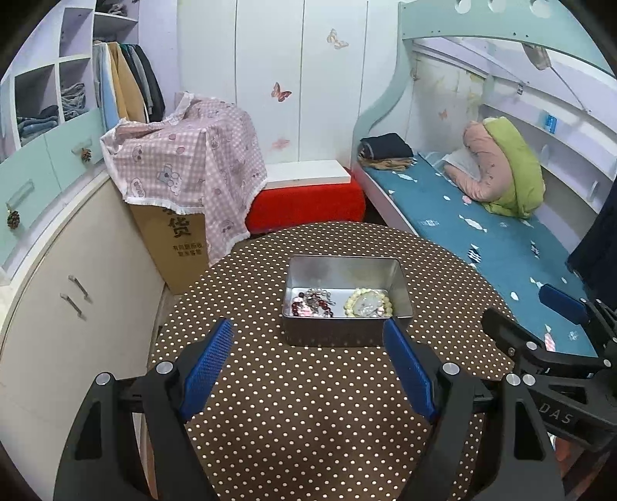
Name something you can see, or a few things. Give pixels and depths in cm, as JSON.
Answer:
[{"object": "pale stone", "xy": [369, 302], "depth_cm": 32.5}, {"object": "round brown polka-dot table", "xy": [309, 404], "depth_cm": 23.3}, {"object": "white board", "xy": [308, 173], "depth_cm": 144.1}, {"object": "teal cover", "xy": [481, 238], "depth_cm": 93.4}, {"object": "silver metal tin", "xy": [347, 334], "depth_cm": 26.2}, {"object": "pink checked cloth", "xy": [185, 170], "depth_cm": 73.4}]

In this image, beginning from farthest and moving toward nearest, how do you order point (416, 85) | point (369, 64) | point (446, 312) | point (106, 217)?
point (416, 85) > point (369, 64) > point (106, 217) > point (446, 312)

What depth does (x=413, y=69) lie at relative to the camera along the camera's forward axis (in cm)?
116.5

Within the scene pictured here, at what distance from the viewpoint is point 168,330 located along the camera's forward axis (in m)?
0.294

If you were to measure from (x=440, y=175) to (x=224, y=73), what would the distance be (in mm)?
1591

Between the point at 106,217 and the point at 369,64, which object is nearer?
the point at 106,217

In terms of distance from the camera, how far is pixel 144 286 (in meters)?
0.951

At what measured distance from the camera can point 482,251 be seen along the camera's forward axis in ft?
2.853

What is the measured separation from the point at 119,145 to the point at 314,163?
1.230m

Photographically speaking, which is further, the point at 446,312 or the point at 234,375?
the point at 446,312

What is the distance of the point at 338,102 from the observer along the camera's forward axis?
4.404ft

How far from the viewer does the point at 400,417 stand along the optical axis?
0.704 feet

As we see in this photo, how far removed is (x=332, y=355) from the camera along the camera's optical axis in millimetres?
279

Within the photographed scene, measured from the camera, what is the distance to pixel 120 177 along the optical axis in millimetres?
687

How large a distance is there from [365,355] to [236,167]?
99.2cm

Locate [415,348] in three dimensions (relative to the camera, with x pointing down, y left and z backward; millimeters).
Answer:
(35, -41, -82)

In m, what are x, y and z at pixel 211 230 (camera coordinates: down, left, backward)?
(-0.105, 0.376, -0.852)

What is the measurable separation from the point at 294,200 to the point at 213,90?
90.2cm
